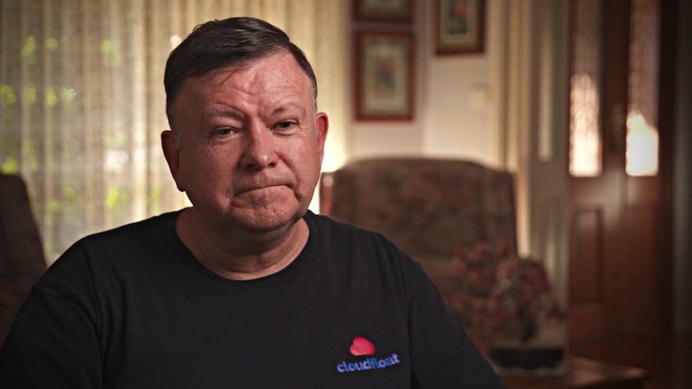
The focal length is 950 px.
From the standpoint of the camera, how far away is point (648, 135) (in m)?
5.68

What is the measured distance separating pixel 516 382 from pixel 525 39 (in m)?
2.59

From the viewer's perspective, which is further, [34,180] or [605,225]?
[605,225]

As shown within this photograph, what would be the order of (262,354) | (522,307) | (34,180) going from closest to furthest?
(262,354) < (522,307) < (34,180)

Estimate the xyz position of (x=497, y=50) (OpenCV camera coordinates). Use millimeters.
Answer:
(782, -747, 4887)

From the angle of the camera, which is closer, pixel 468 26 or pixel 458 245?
pixel 458 245

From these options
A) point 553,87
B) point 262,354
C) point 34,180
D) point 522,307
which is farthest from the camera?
point 553,87

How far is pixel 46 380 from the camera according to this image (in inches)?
41.0

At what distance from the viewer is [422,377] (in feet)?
4.02

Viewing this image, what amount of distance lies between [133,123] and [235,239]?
11.0ft

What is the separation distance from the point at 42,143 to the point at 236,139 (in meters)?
3.29

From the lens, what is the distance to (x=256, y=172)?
109 centimetres

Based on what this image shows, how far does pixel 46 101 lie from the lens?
4.14 metres

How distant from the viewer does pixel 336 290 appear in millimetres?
1219

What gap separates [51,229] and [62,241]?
0.23ft

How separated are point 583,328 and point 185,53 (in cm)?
471

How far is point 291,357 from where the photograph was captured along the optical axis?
3.74 ft

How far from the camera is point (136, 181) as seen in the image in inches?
174

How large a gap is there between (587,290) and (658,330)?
0.70 m

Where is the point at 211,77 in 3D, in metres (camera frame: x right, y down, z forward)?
(-0.16, -0.14, 1.09)

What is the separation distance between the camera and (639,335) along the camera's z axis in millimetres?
5750

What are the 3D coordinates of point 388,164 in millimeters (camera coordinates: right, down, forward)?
(197, -140, 4332)

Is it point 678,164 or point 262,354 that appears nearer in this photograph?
point 262,354
